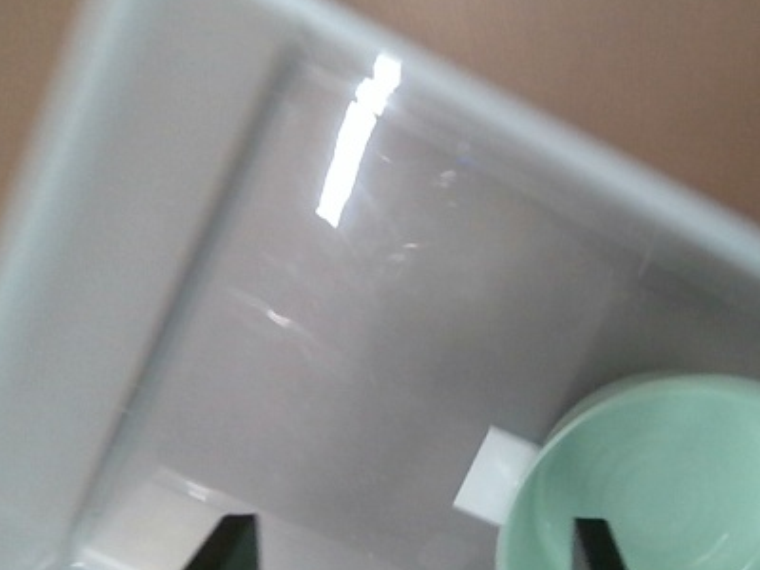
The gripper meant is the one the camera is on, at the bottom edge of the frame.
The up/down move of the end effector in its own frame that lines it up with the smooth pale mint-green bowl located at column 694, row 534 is 45 millimeters down.
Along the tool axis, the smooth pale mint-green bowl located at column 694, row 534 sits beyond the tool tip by 103 millimeters.
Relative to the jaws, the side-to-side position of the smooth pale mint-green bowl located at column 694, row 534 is 96 millimeters to the right.
